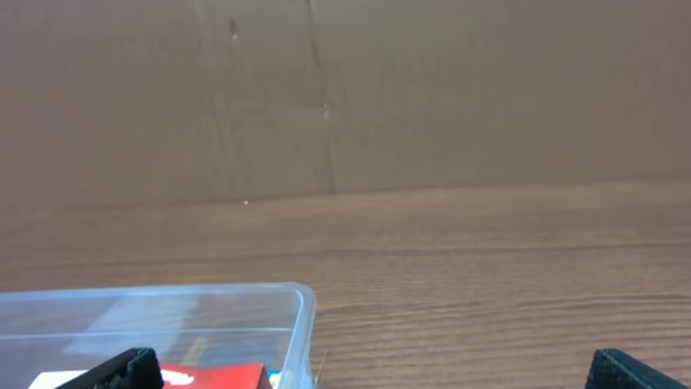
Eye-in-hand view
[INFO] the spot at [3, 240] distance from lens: 25 in
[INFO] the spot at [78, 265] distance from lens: 22 in
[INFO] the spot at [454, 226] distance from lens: 21 in
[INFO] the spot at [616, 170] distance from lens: 23 in
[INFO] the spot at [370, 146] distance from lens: 24 in
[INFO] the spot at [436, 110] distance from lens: 23 in
